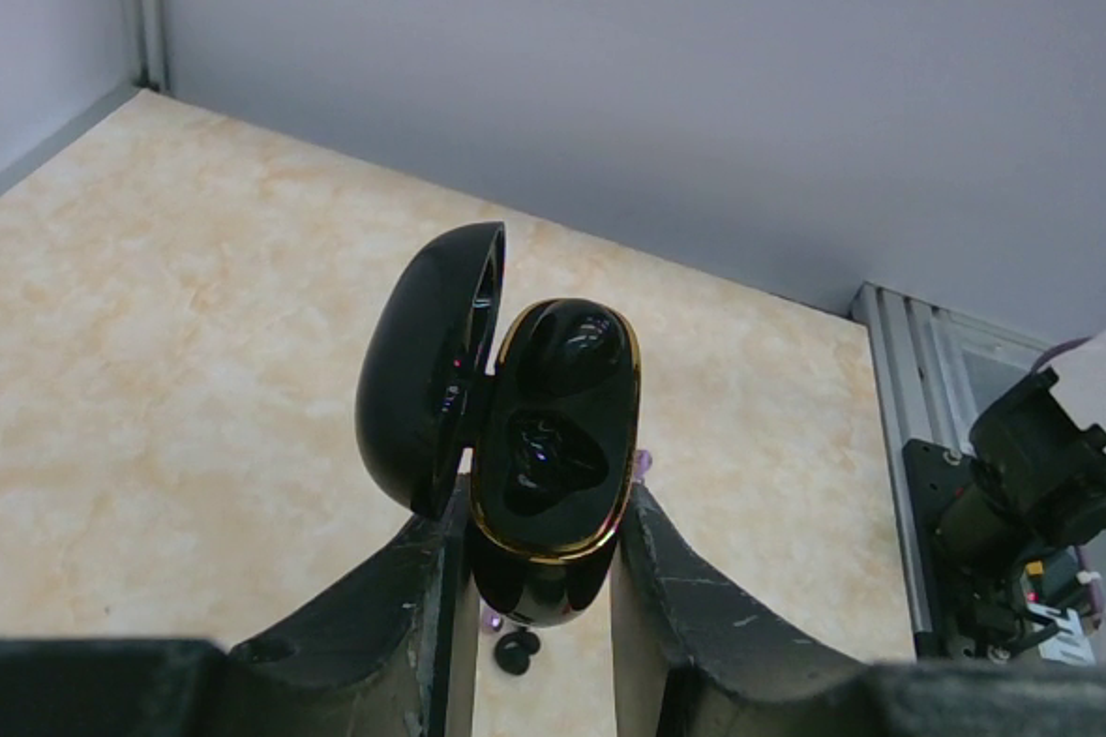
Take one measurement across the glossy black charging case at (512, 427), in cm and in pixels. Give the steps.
Actual size ≈ 4.2 cm
Opposite edges: (379, 324), (621, 511)
Size in pixels = sqrt((621 - 379)^2 + (511 - 324)^2) = 306 px
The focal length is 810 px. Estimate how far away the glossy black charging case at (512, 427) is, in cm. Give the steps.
Distance = focal length * actual size / size in pixels = 810 * 4.2 / 306 = 11.1 cm
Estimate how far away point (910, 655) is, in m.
0.514
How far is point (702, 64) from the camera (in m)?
0.693
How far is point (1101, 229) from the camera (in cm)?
72.5
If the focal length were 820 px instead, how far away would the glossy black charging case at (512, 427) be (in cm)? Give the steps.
Distance = focal length * actual size / size in pixels = 820 * 4.2 / 306 = 11.3 cm
